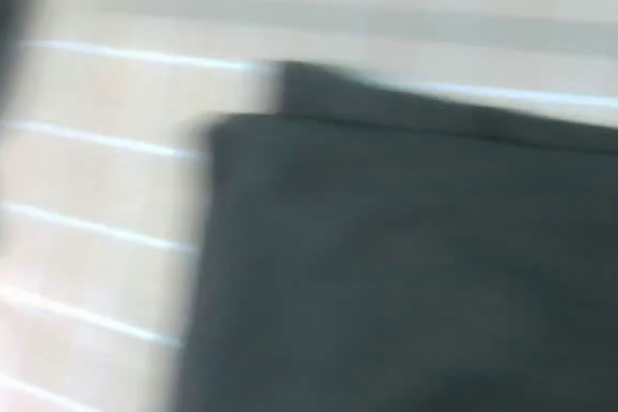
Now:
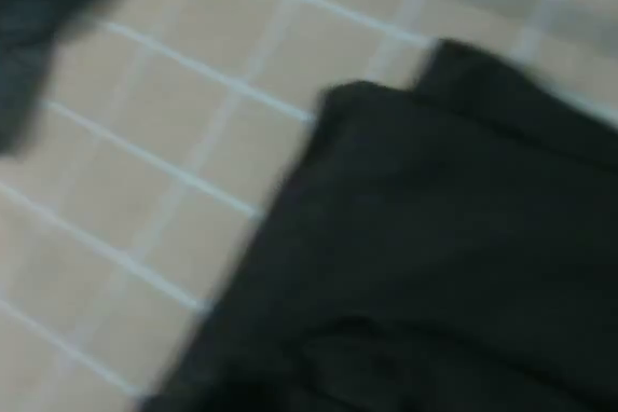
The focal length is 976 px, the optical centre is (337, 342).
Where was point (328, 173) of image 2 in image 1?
[239, 192]
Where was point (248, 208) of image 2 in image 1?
[187, 247]
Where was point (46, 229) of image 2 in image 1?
[27, 305]
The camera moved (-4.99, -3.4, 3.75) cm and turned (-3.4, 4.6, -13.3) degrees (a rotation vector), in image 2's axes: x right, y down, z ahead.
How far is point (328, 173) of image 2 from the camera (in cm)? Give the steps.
Match in image 1: (239, 192)
Lens distortion: small
Without the rotation = (239, 192) rotated by (3.4, -4.6, 13.3) degrees = (203, 103)
Parallax in x = 203 - 328 = -125 px
Pixels from centre = 203 - 337 = -134 px
Depth = (focal length * move right - pixels from centre * move ahead) / parallax = (976 * (-4.99) - (-134) * 3.75) / (-125) = (-4870.24 - (-502.5)) / (-125) = -4367.74 / (-125) = 34.9 cm
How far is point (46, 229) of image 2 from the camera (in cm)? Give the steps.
Match in image 1: (27, 305)
Lens distortion: small
Without the rotation = (27, 305) rotated by (3.4, -4.6, 13.3) degrees = (-39, 163)
Parallax in x = -39 - 46 = -85 px
Pixels from centre = -39 - 337 = -376 px
Depth = (focal length * move right - pixels from centre * move ahead) / parallax = (976 * (-4.99) - (-376) * 3.75) / (-85) = (-4870.24 - (-1410)) / (-85) = -3460.24 / (-85) = 40.7 cm
